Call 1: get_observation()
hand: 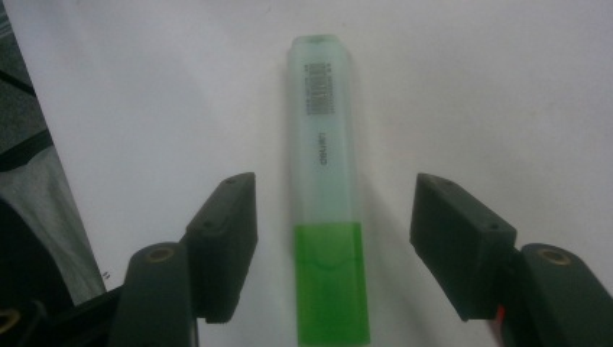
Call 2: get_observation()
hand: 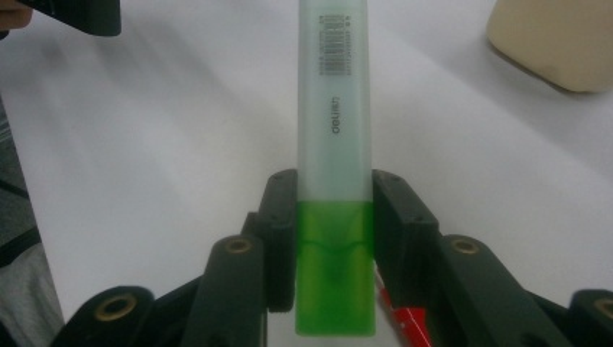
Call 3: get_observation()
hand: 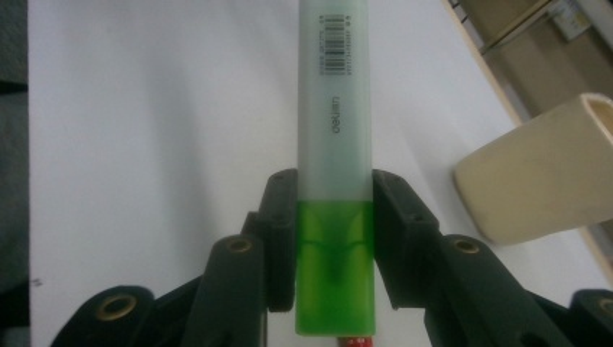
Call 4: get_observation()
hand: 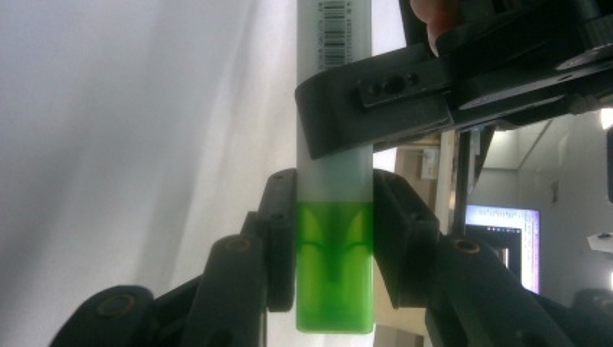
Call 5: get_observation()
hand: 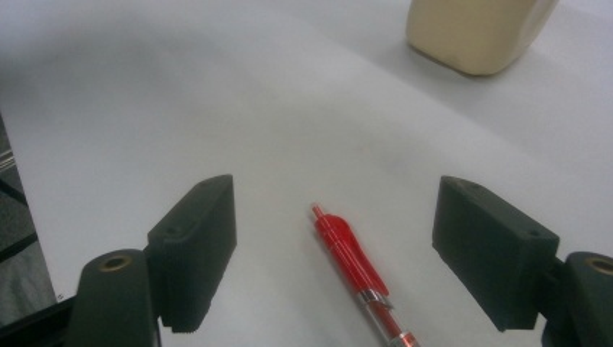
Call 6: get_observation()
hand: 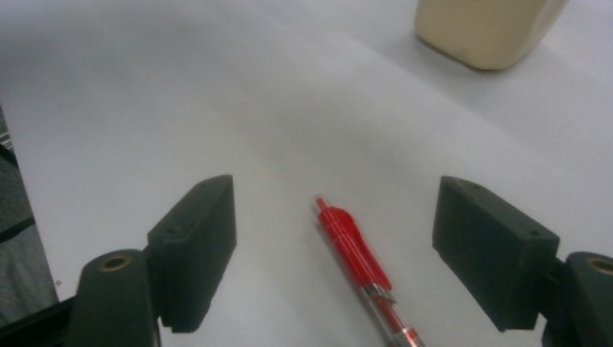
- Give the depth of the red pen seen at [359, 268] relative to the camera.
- 0.150 meters
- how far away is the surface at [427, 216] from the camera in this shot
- 0.173 meters
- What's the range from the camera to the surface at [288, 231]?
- 0.170 meters
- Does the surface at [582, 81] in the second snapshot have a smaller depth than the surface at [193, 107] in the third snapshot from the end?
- no
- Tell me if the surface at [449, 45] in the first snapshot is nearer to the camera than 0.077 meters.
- no
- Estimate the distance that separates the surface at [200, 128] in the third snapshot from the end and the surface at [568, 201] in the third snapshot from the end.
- 3.966 meters
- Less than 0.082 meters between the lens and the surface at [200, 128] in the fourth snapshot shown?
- no
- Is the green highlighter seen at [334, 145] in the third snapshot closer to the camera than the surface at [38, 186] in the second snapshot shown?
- yes
